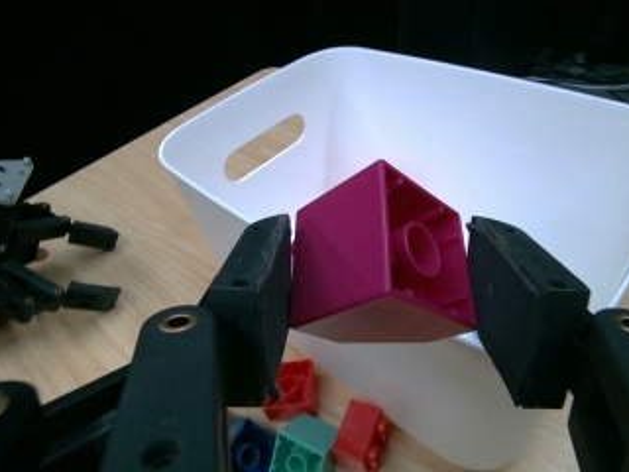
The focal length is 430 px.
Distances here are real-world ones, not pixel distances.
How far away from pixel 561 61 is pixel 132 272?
6.949 ft

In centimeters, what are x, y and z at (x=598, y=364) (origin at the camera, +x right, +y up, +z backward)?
(4.3, -2.0, -6.1)

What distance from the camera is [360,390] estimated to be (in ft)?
0.854

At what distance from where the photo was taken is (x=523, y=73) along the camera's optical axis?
1.849 meters

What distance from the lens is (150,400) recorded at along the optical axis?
0.177ft

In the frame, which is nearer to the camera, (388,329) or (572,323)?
(572,323)

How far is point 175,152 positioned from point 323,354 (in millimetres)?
159

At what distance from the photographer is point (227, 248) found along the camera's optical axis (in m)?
0.268

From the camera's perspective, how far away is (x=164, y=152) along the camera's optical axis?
0.264 m

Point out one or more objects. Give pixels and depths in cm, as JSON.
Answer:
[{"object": "magenta brick", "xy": [382, 258], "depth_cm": 8.5}]

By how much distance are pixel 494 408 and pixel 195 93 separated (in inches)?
42.82

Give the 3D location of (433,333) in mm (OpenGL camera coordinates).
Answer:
(30, -25, -107)

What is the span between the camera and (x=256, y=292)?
2.88 inches

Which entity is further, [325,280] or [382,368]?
[382,368]

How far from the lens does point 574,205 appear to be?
0.267 meters

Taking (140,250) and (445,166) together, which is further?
(140,250)

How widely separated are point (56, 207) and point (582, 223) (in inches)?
21.03

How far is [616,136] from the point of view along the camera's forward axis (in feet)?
0.748
